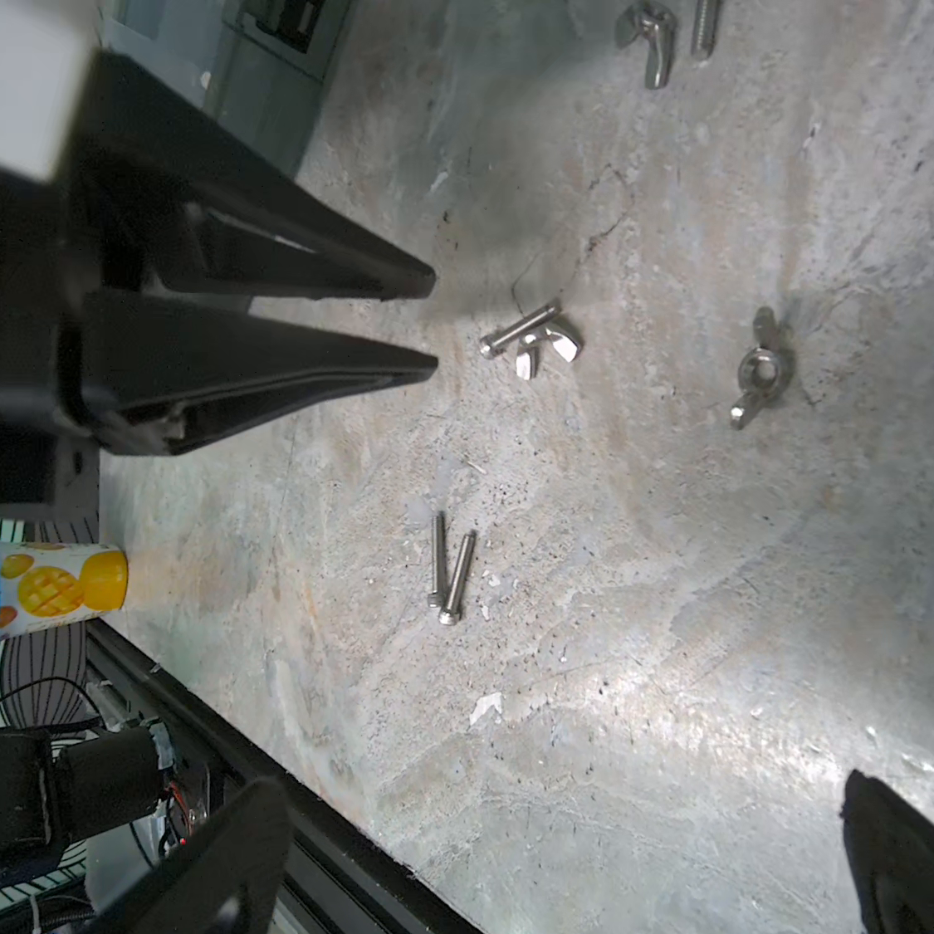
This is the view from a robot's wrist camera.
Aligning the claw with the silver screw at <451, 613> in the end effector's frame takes 4.1 centimetres to the left and 5.4 centimetres down.
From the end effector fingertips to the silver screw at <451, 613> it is 13.7 centimetres.
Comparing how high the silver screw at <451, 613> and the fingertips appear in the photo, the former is higher.
